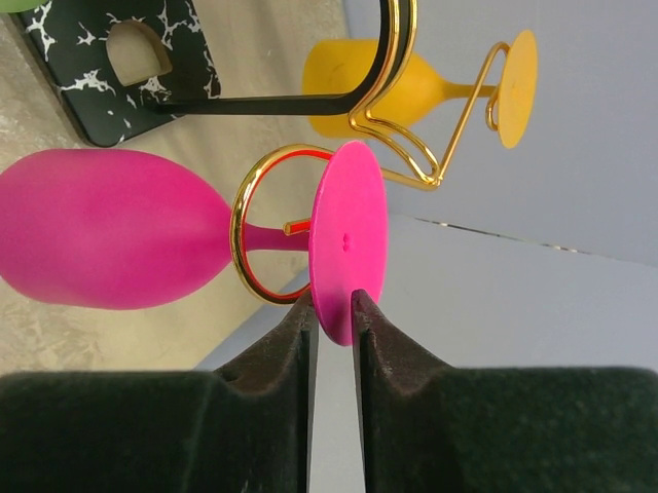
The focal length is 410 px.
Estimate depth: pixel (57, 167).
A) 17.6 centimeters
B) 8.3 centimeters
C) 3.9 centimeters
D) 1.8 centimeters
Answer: A)
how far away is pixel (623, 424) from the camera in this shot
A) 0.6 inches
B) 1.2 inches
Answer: B)
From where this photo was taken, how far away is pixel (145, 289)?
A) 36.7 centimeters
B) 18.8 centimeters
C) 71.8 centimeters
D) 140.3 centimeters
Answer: B)
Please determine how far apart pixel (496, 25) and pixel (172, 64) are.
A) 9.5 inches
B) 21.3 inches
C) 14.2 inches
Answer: C)
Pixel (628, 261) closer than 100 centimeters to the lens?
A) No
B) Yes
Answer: B)
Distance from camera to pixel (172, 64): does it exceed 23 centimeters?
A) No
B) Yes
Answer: B)
